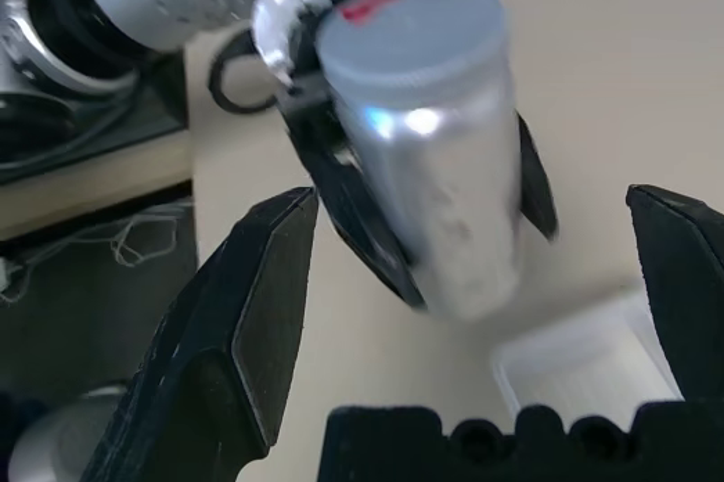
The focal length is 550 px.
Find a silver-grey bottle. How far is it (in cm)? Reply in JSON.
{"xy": [413, 53], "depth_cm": 14.1}
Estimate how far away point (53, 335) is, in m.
1.078
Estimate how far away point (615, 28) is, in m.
0.516
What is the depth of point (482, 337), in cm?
31.9
